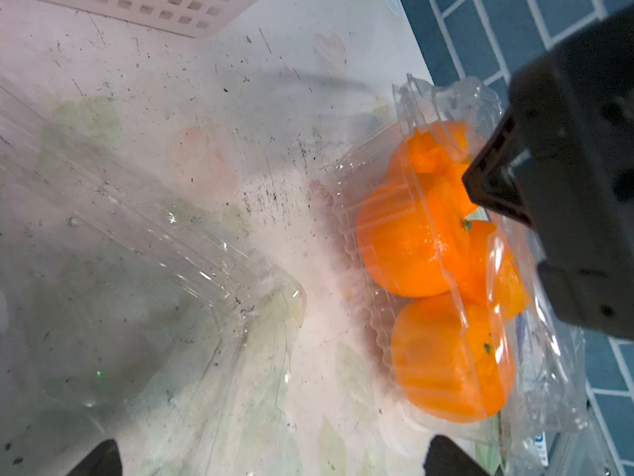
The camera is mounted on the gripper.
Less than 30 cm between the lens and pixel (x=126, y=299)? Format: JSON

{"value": true}

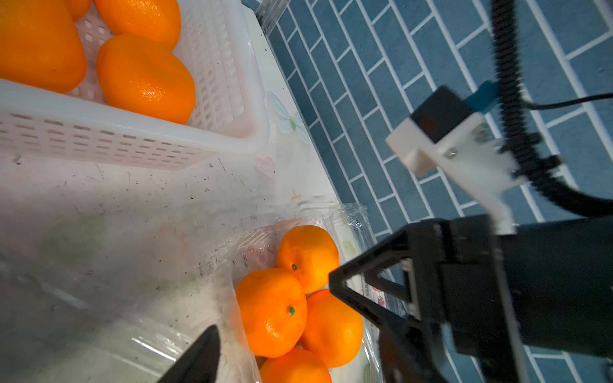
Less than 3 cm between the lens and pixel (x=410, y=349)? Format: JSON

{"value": false}

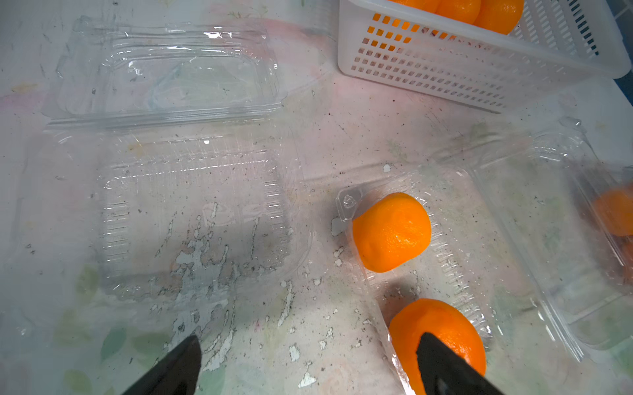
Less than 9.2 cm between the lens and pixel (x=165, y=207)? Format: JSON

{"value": false}

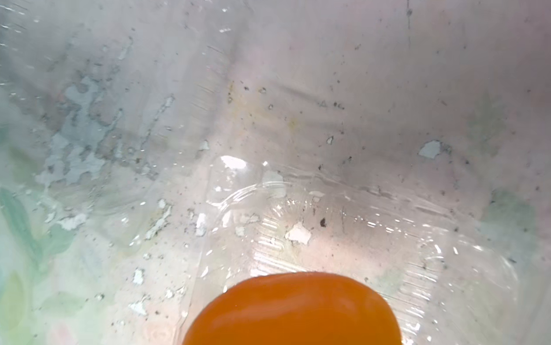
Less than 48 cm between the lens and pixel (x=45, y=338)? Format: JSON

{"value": true}

